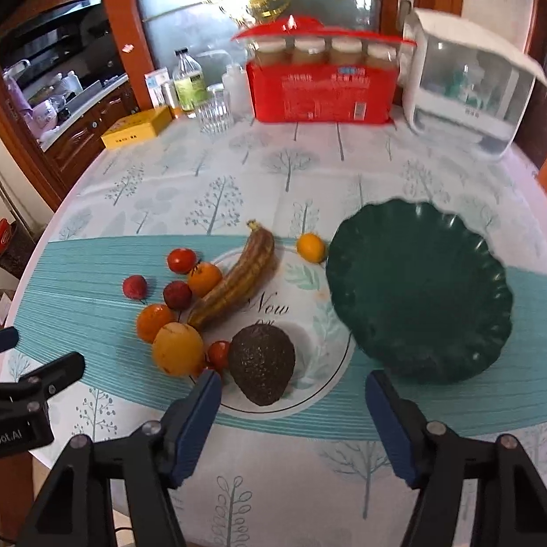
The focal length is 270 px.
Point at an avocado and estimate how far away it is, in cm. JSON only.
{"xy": [261, 363], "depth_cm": 22.1}
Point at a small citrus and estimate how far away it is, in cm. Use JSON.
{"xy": [311, 247], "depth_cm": 29.8}
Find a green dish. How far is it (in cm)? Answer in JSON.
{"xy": [420, 291], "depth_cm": 28.7}
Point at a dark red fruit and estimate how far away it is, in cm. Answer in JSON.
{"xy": [177, 295], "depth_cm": 27.9}
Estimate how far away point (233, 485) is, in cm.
21.5
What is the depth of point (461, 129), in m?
0.403
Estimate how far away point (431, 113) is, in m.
0.393
